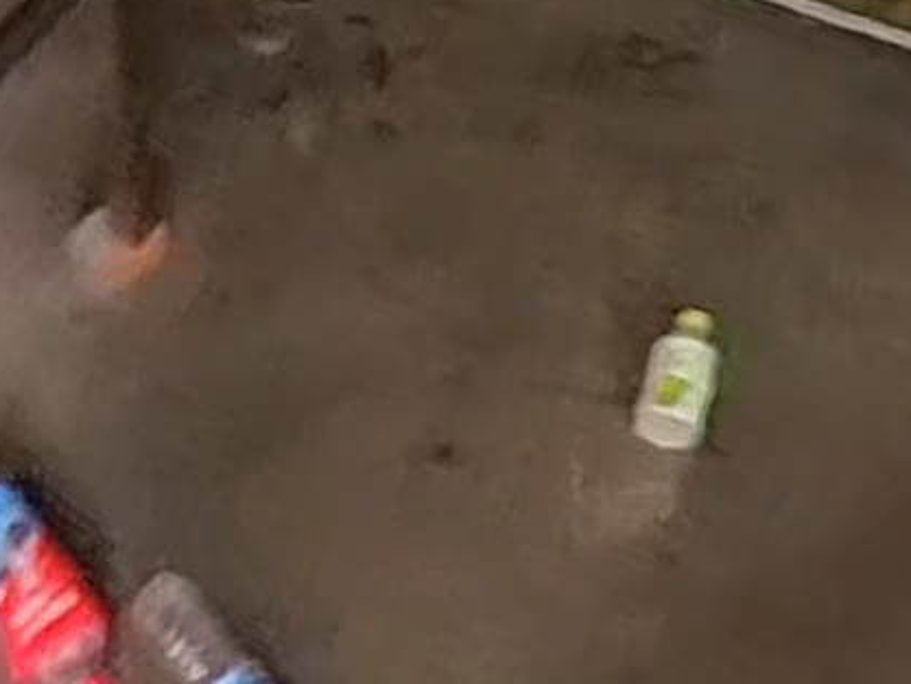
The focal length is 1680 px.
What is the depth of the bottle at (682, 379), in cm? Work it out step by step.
Edges: (700, 309), (661, 449)
Actual span ~ 13.9 cm
Apparent span = sqrt((700 - 661)**2 + (449 - 309)**2) = 145 px
Depth = focal length * actual span / apparent span = 1680 * 13.9 / 145 = 161.0 cm
